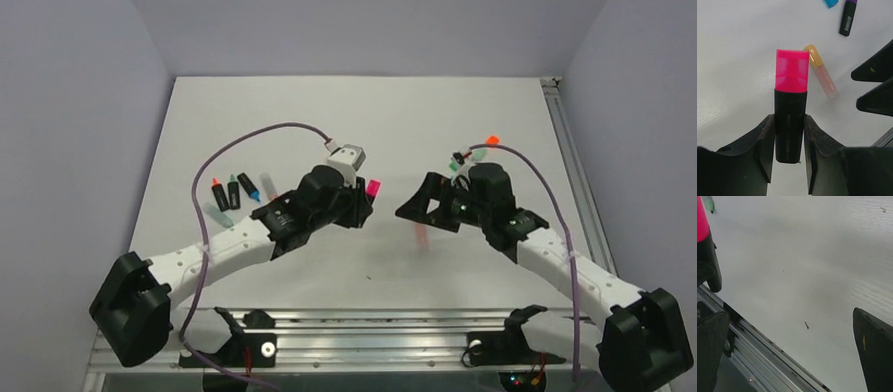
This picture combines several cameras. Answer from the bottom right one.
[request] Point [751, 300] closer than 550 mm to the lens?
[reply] yes
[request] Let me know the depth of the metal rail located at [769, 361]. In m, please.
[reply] 0.408 m
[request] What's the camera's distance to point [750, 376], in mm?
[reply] 464 mm
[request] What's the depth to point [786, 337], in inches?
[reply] 14.2 in
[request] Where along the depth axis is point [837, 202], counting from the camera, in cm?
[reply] 25.3 cm
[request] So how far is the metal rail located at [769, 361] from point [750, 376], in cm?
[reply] 8.8 cm
